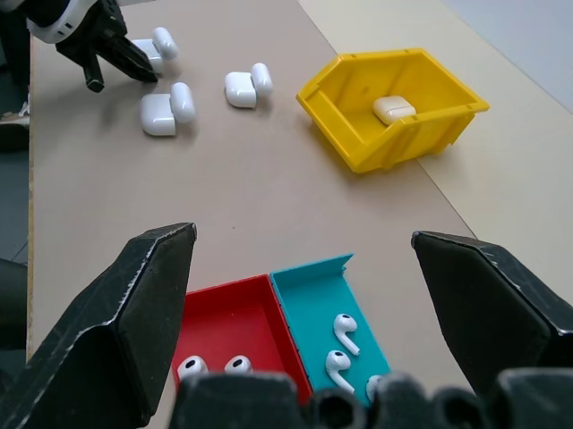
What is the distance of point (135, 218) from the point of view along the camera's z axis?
0.273 metres

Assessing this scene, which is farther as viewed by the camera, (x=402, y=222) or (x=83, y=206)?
(x=402, y=222)

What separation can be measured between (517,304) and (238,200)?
10.17 inches

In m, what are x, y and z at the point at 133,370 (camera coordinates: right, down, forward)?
(-0.026, 0.028, 0.061)

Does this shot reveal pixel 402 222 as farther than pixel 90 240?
Yes

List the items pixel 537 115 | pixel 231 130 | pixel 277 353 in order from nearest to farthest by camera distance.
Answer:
pixel 277 353
pixel 231 130
pixel 537 115

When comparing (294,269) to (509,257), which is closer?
(509,257)

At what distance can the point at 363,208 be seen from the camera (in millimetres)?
336

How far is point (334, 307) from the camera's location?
263mm

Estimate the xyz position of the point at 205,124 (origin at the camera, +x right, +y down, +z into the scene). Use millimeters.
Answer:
(-79, -90, 357)

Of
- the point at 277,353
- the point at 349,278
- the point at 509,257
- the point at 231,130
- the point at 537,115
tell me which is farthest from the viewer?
the point at 537,115

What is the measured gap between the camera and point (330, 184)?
0.345 metres

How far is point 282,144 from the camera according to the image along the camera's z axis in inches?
14.35

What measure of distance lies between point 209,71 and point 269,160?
15.2 cm

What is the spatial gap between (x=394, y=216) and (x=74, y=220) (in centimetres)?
27.4

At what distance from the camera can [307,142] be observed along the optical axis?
37.5cm

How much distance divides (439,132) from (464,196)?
0.247 feet

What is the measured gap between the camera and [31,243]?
0.800 ft

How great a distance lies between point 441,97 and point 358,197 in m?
0.176

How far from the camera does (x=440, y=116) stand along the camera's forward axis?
0.335 m

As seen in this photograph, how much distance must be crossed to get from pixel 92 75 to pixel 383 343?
33.4 centimetres

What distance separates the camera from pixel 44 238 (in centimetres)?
24.8

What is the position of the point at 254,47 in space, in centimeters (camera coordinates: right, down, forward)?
(-3.8, -22.0, 46.7)
